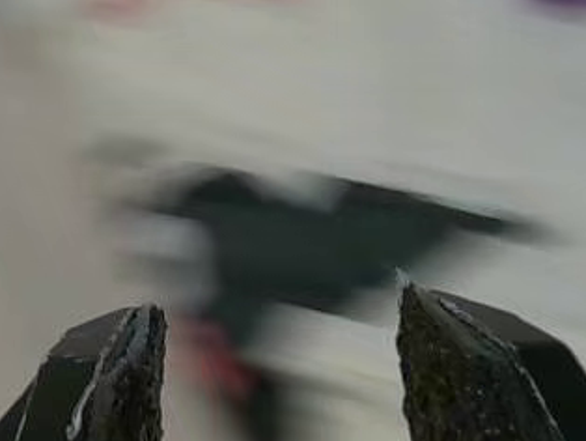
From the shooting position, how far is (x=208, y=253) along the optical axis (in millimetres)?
321

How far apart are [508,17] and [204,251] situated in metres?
0.204

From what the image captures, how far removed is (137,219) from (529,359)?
311 millimetres

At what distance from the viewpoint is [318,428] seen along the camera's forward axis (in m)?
0.255

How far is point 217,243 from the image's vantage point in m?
0.321

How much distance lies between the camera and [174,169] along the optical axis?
0.367 metres

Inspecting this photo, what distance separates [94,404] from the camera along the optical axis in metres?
0.073

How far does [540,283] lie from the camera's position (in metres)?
0.272

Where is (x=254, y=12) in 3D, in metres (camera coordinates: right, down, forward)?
(-0.025, -0.127, 0.470)

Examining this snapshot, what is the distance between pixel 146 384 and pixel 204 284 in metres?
0.222

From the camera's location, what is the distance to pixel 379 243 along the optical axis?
0.971 ft

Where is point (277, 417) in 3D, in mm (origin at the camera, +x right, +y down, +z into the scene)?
(-6, 71, 274)

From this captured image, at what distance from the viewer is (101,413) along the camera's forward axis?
7.3 centimetres

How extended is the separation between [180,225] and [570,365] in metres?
0.276

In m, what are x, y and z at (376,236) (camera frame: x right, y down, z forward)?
(0.031, 0.007, 0.300)

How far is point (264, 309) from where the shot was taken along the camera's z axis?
0.954ft

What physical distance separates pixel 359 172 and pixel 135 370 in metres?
0.251
